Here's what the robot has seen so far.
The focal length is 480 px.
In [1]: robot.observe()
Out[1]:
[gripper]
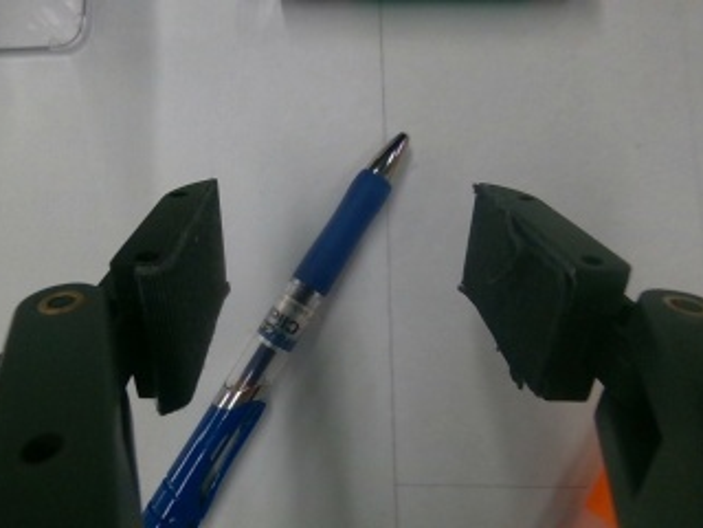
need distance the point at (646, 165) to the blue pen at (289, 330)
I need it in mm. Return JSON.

{"estimate_mm": 117}

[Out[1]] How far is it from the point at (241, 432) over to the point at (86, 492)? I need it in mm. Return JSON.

{"estimate_mm": 95}

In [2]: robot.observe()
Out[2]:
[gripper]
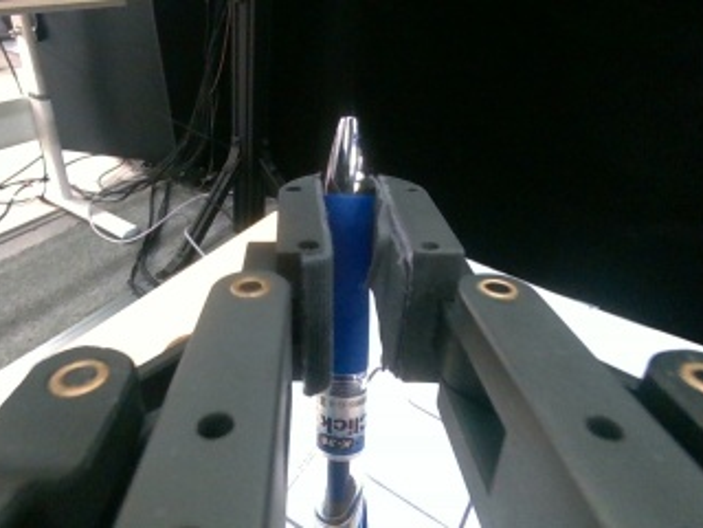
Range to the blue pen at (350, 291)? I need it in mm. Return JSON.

{"estimate_mm": 111}

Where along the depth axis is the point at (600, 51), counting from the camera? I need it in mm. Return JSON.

{"estimate_mm": 965}

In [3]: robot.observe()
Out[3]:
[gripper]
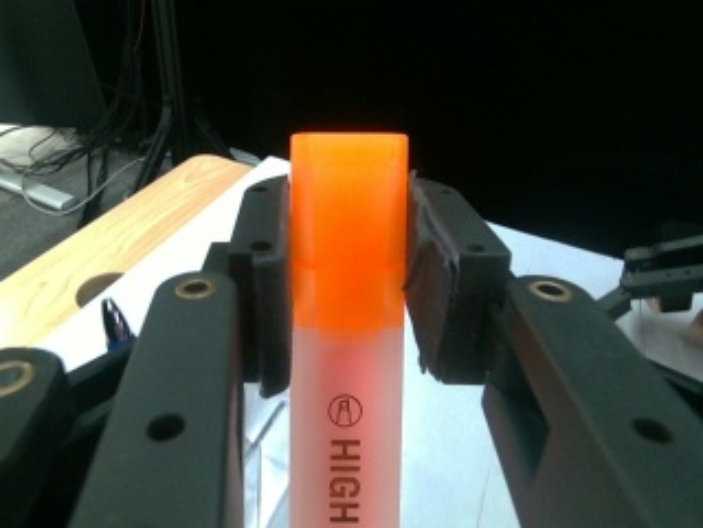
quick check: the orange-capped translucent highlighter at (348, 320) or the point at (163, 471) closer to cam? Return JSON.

{"estimate": "point at (163, 471)"}

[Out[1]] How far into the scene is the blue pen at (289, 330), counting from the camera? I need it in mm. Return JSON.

{"estimate_mm": 137}

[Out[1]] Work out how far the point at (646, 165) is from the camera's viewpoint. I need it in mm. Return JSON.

{"estimate_mm": 148}

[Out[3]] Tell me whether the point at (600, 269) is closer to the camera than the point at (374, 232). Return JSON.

{"estimate": false}

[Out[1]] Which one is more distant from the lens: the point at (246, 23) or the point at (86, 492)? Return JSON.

{"estimate": "point at (246, 23)"}

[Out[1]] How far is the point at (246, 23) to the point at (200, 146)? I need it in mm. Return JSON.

{"estimate_mm": 44}

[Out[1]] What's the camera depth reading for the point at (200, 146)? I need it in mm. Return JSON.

{"estimate_mm": 151}

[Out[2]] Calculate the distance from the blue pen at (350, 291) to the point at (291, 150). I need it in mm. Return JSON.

{"estimate_mm": 1317}

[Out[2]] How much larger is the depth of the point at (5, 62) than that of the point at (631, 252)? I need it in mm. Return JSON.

{"estimate_mm": 1676}

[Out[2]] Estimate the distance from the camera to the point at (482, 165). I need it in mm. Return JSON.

{"estimate_mm": 1152}

